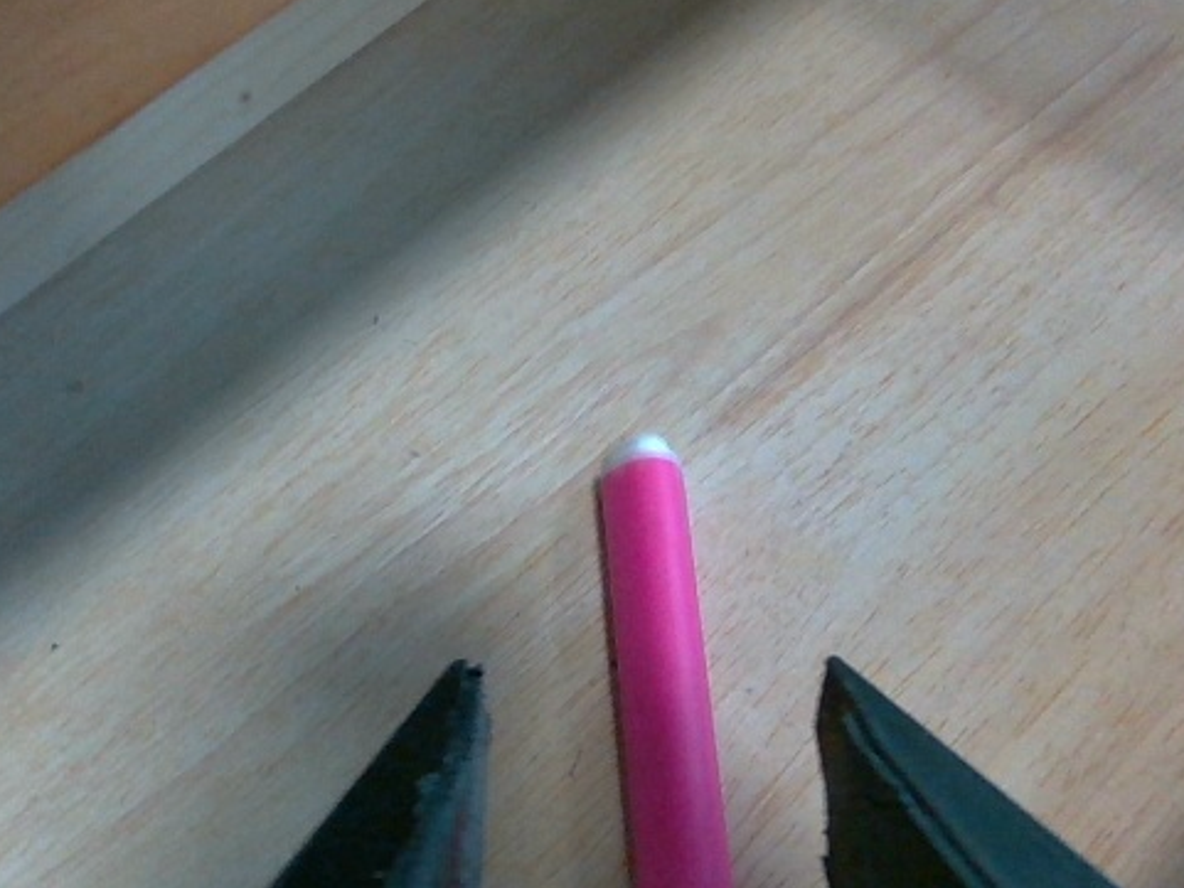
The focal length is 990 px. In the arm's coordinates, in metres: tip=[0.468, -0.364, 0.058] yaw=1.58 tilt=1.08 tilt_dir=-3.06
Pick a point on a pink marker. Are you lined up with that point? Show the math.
Pink marker: pixel (683, 884)
Where the gripper would land, going straight down: (637, 854)
Offset right in the picture ≈ 0.007 m
Offset up in the picture ≈ -0.005 m
Picture right, in the arm's axes = (cos(yaw), sin(yaw)) = (cos(1.58), sin(1.58)) = (-0.009, 1.000)
Picture up, in the arm's axes = (-sin(yaw), cos(yaw)) = (-1.000, -0.009)
Move = offset right × picture right + offset up × picture up = 0.007 × (-0.009, 1.000) + (-0.005) × (-1.000, -0.009) = (0.005, 0.007) m
Target = tip + move = (0.468, -0.364) + (0.005, 0.007) = (0.473, -0.357) m
Length of the move = √(0.005² + 0.007²) = 0.009 m
Lined up (within 0.02 m)? 0.009 < 0.02, so yes
